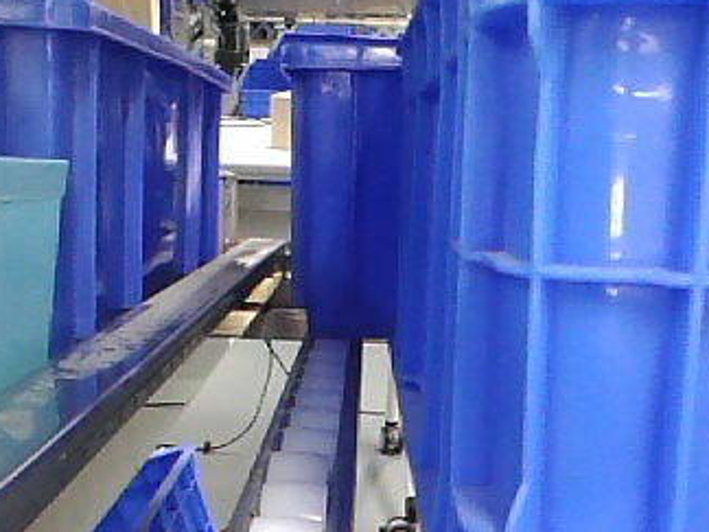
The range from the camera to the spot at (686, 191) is 7.8 in.
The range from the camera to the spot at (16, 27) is 18.0 in.
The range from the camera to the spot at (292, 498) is 16.3 in.
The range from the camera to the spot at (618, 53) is 7.7 in.
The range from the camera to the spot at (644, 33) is 7.7 in.
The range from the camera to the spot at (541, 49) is 7.7 in.
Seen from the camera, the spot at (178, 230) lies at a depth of 28.5 in.
